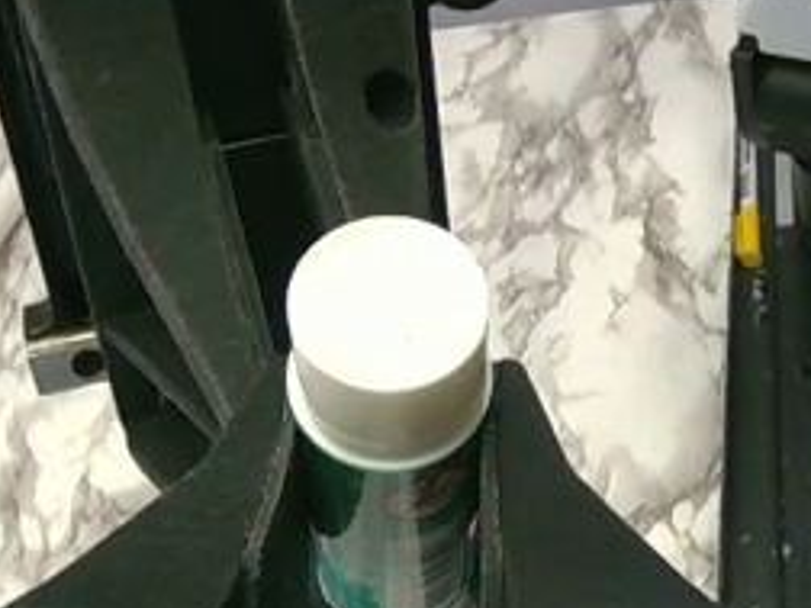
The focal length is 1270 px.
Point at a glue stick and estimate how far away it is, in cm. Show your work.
Position in the image: (391, 310)
Endpoints: (307, 440), (477, 440)
Span in the image = 477 - 307 = 170 px
Physical span ≈ 1.6 cm
Depth = focal length × physical span / span in the image = 1270 × 1.6 / 170 = 12.0 cm
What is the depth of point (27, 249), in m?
0.885
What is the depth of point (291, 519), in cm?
9.7
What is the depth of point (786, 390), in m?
0.621
